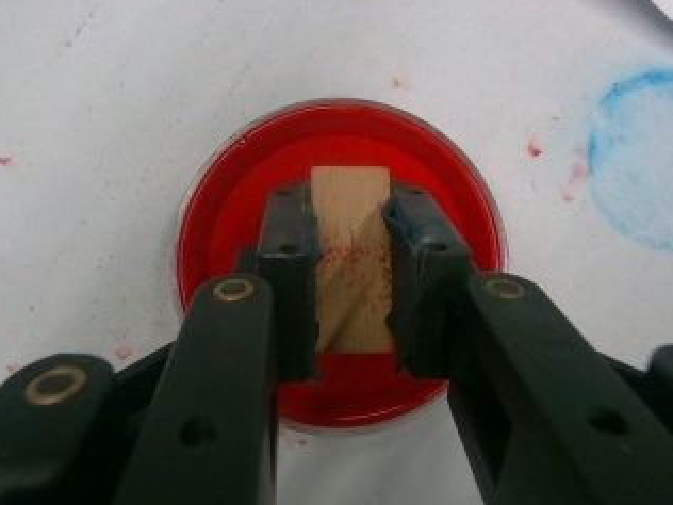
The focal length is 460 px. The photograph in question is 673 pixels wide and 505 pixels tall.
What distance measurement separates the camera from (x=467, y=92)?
0.415 ft

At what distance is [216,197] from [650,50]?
12.4 cm

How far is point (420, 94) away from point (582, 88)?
4.4 cm

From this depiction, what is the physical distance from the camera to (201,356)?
2.44 inches

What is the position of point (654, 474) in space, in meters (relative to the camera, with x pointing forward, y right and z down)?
(0.047, 0.032, 0.022)

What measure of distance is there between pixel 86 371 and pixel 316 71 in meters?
0.096

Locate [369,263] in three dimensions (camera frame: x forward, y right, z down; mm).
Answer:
(97, 7, 2)

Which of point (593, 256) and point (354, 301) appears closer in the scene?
point (354, 301)

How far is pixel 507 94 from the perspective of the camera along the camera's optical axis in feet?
0.416

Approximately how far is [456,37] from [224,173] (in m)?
0.075

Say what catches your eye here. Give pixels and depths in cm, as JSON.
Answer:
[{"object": "small wooden block", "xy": [354, 252], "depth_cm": 9.7}]

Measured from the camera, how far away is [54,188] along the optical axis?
122 mm

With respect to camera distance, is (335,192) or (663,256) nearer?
(335,192)

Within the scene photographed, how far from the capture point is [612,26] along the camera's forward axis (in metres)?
0.128

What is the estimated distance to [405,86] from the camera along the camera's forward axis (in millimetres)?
126

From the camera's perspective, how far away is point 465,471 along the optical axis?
118 millimetres

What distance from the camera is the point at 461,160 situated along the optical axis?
0.109 meters
